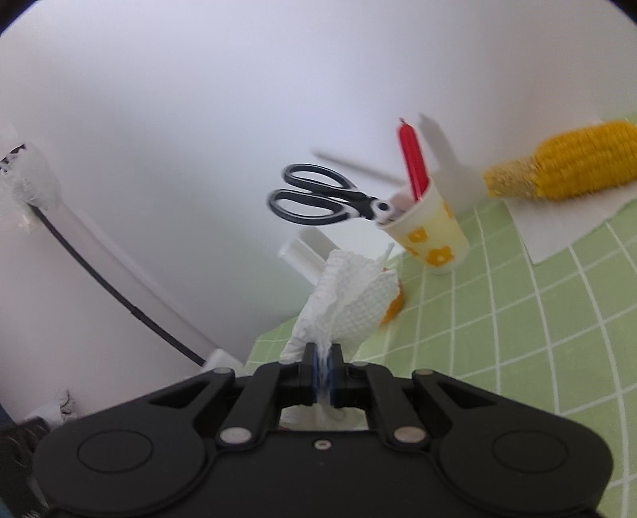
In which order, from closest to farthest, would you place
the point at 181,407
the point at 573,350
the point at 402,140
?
the point at 181,407, the point at 573,350, the point at 402,140

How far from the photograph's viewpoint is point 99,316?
59.3 cm

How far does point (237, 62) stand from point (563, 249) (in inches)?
13.91

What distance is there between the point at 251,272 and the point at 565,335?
1.487 ft

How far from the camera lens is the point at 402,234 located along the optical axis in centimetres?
24.8

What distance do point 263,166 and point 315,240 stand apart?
12.0 centimetres

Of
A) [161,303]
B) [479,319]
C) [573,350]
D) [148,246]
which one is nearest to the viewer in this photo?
[573,350]

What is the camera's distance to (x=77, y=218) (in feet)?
1.916

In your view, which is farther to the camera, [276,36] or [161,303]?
[161,303]

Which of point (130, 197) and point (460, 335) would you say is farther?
point (130, 197)

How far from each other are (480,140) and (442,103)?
0.053 metres

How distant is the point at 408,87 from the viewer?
0.733 feet

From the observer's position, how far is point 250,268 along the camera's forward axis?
489 millimetres

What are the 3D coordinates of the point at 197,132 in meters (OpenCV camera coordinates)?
(-0.168, -0.191, 0.333)

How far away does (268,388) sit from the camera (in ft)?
0.247

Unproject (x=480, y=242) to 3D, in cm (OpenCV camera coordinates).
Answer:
(14.6, -3.2, 25.1)

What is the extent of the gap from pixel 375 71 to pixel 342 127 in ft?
0.233

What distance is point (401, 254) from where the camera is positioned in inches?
14.19

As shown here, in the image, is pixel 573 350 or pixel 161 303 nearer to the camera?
pixel 573 350

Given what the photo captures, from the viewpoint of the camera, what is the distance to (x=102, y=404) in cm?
55.6

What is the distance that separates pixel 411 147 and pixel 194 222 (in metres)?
0.366

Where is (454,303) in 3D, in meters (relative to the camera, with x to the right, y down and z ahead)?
(0.110, 0.022, 0.234)

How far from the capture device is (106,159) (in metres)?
0.417
